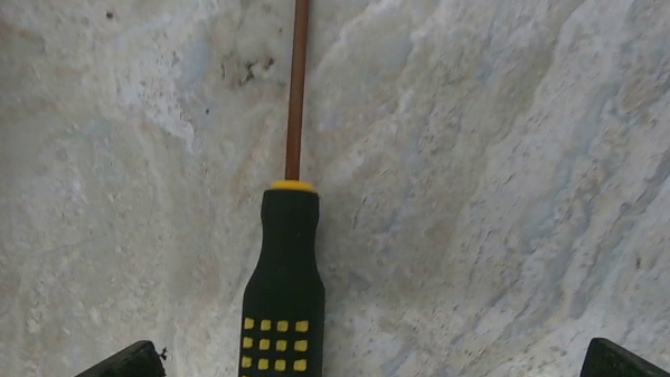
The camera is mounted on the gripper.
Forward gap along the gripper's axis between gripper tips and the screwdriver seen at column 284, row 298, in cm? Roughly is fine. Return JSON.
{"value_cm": 3}
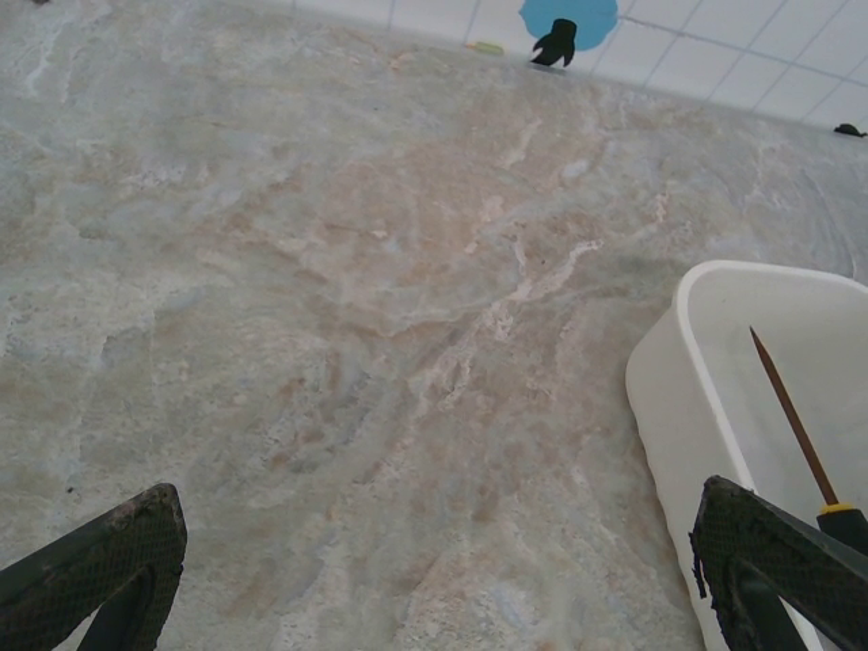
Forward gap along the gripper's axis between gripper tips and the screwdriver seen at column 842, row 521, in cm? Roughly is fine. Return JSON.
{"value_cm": 10}
